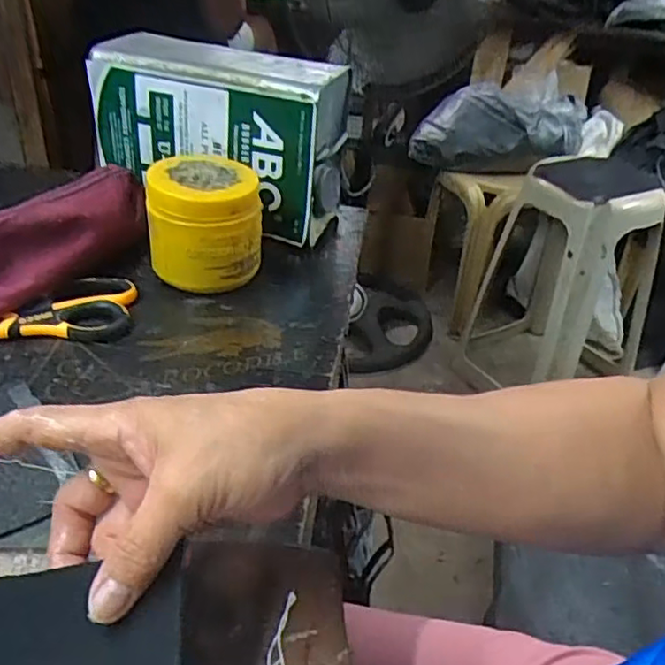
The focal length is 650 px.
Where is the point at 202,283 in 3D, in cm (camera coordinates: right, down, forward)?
(-11.0, -4.2, 54.8)

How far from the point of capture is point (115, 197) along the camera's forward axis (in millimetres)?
576

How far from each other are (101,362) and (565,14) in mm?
1581

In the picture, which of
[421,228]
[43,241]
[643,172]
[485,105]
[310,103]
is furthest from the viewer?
[421,228]

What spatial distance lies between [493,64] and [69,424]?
1.626 meters

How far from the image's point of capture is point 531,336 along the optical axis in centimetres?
176.7

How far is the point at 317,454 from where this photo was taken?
0.273 meters

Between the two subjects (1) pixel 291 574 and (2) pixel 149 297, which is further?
(2) pixel 149 297

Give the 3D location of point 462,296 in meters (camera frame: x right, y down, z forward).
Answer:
(0.346, -0.095, 1.710)

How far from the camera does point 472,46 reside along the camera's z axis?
4.240ft

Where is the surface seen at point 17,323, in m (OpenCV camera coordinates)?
(-0.238, -0.007, 0.488)

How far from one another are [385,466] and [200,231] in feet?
0.971

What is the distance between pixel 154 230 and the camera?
0.529m

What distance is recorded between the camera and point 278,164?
0.597 meters

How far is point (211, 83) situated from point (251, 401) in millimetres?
415

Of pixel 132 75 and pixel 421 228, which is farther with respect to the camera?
pixel 421 228

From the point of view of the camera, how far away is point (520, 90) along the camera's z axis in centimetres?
171.0

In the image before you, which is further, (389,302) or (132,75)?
(389,302)

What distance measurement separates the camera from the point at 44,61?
1.931 m

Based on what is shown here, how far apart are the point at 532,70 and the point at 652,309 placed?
70.0 centimetres

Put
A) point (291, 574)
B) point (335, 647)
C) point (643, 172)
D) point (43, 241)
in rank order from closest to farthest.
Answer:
1. point (335, 647)
2. point (291, 574)
3. point (43, 241)
4. point (643, 172)

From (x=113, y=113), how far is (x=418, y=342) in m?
1.239

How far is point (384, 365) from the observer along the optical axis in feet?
5.424
